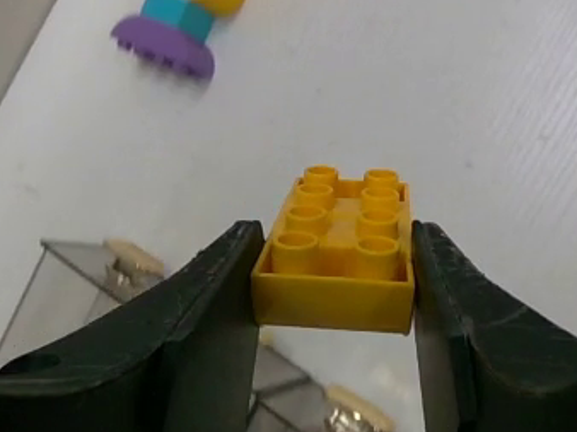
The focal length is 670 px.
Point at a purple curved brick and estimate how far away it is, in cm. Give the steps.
Location: (156, 41)
Edges: (115, 26), (214, 64)
Apparent span = √((214 − 115)² + (64 − 26)²) = 106 px
Real span ≈ 6.7 cm
Depth = focal length × real span / apparent span = 670 × 6.7 / 106 = 42.3 cm
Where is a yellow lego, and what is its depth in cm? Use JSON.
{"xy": [333, 265], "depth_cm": 13.5}
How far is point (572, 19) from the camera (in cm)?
35.7
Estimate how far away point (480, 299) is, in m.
0.096
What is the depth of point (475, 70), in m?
0.371
